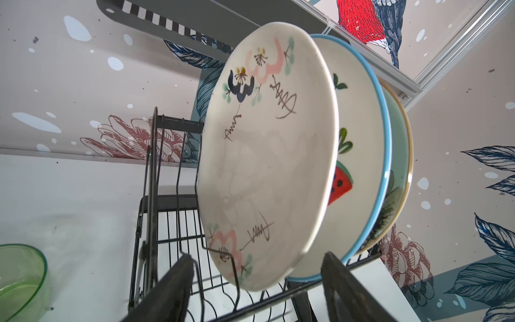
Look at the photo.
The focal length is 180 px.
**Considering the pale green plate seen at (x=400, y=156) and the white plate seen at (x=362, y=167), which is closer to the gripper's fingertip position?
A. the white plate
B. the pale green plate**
A

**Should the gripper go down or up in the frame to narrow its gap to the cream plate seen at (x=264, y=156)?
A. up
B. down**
A

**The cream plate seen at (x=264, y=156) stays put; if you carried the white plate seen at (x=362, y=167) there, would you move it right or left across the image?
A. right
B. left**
B

